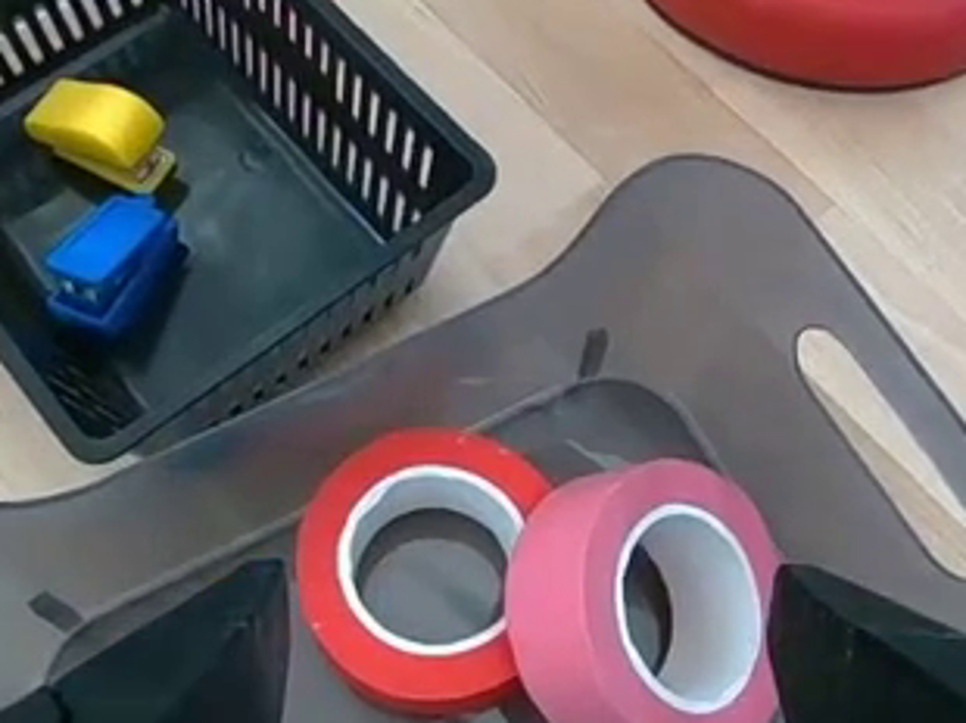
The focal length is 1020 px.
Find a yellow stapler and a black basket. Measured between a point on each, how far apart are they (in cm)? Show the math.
Yellow stapler: at (101, 132), depth ≈ 27.1 cm
Black basket: at (341, 110), depth ≈ 26.4 cm
Offset in the image plane ≈ 6.5 cm
Depth offset = 27.1 − 26.4 = 0.7 cm
Distance = √(offset in the image plane² + depth offset²) = √(6.5² + 0.7²) = 6.5 cm
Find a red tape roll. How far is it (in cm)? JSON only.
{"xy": [425, 571], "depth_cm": 24.8}
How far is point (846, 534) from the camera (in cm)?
25.7
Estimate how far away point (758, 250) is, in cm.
28.8
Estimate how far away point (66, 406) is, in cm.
21.3
